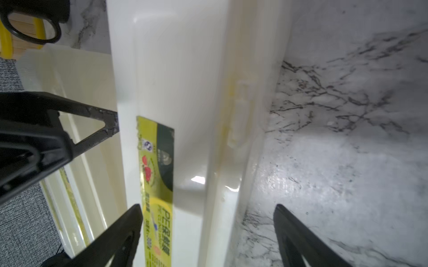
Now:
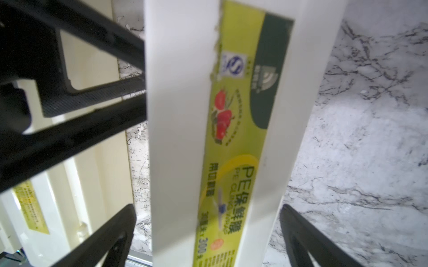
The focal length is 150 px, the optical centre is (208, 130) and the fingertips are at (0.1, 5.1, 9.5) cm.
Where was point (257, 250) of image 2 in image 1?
out of view
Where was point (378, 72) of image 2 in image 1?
[341, 99]
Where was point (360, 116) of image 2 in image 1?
[338, 152]
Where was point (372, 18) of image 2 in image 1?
[307, 47]
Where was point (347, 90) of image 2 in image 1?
[309, 123]
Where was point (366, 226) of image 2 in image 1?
out of view
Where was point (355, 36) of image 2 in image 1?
[297, 69]
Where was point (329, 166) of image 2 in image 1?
[321, 213]
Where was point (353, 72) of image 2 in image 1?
[309, 104]
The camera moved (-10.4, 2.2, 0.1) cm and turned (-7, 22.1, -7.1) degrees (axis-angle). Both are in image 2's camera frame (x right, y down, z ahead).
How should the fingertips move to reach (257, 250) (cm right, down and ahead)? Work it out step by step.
Match in image 1: out of view, so can't triangulate
Estimated depth: about 9.7 cm
Right of the camera: about 3.1 cm
Down from the camera: about 7.3 cm
From the fingertips = (right, down, depth) - fingertips = (3.1, 7.3, 9.7) - (0.1, 5.1, 9.5) = (3.0, 2.2, 0.2) cm
Would closing now pinch that exact spot? no
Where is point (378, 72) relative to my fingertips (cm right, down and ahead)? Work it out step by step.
Match in image 1: (341, 99)
Lens distortion: small
Without the rotation = (341, 99) rotated by (7, -22.1, 7.1) degrees = (266, 99)
Disparity in x = 266 - 378 = -112 px
Pixels from centre = 266 - 208 = 58 px
Depth = (focal length * move right - pixels from centre * move ahead) / disparity = (150 * (-10.4) - 58 * 0.1) / (-112) = (-1560 - 5.8) / (-112) = -1565.8 / (-112) = 14.0 cm
Right of the camera: about 15.9 cm
Down from the camera: about -5.0 cm
From the fingertips = (right, down, depth) - fingertips = (15.9, -5.0, 14.0) - (0.1, 5.1, 9.5) = (15.8, -10.1, 4.5) cm
Would closing now pinch that exact spot? no
